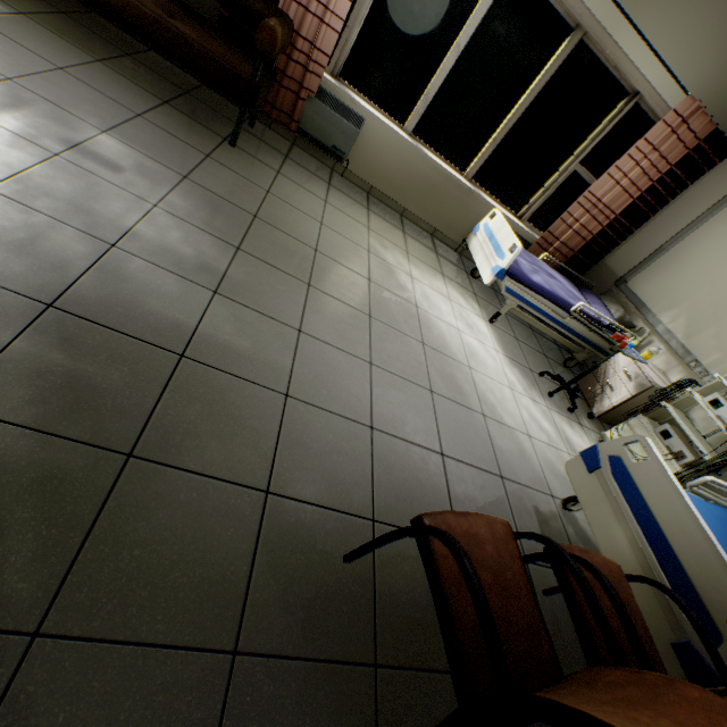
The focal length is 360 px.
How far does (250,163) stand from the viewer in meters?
3.19

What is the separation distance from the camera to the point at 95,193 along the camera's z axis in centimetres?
193

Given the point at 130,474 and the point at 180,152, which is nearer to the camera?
the point at 130,474

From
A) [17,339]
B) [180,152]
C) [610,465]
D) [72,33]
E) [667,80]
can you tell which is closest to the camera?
[17,339]

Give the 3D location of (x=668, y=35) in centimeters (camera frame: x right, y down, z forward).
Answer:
(291, -313, 347)

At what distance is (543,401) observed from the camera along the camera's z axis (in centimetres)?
347

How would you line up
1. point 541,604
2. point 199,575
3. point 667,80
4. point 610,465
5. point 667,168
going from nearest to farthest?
point 199,575 → point 541,604 → point 610,465 → point 667,80 → point 667,168

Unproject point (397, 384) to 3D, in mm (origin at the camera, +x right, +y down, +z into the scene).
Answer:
(217, 136, 2350)

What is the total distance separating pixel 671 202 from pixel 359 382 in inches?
198

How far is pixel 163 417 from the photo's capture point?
1.39 m

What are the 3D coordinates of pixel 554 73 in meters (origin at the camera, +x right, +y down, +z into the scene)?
(2.00, -3.04, 3.81)

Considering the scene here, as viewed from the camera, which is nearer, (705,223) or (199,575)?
(199,575)

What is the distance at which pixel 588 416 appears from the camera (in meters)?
3.82

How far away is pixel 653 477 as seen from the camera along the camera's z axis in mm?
1790

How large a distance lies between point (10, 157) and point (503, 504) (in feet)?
10.5

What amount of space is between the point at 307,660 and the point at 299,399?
1024 mm

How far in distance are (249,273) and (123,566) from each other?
64.3 inches

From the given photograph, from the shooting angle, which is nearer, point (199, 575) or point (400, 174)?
point (199, 575)

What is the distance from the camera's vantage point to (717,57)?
3576mm

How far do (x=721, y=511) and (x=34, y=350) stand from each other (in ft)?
12.9

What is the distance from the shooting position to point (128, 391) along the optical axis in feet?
4.54

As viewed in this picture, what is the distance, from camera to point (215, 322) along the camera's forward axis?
1834 millimetres

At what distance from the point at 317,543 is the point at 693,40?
216 inches
